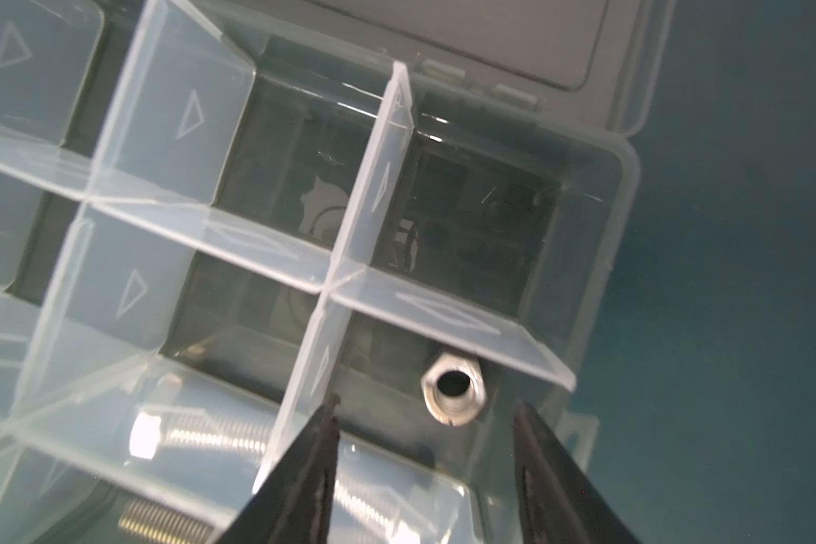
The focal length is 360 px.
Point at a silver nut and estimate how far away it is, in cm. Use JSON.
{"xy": [450, 382], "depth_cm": 14.7}
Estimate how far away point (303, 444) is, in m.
0.075
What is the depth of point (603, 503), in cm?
6.3
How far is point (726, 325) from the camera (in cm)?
15.1
